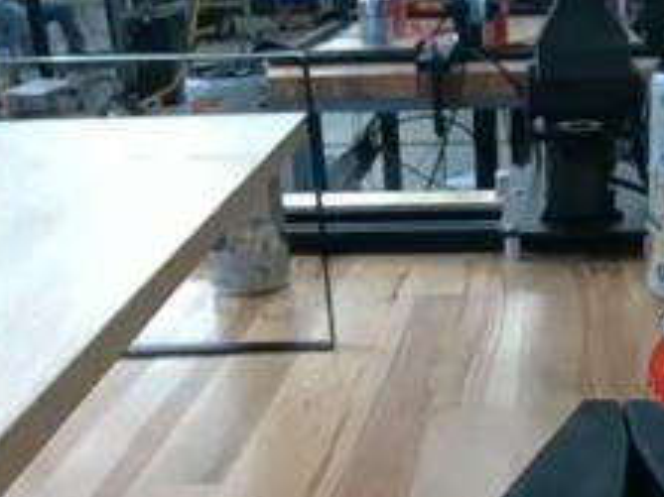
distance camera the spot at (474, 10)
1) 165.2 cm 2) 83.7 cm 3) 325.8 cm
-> 1)
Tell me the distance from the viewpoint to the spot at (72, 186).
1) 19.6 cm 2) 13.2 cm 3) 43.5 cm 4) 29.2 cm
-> 3)
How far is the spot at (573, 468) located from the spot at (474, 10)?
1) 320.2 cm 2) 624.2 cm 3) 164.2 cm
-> 3)
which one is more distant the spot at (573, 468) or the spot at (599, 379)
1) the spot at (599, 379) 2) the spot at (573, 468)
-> 1)
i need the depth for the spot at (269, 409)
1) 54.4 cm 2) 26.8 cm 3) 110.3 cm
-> 1)
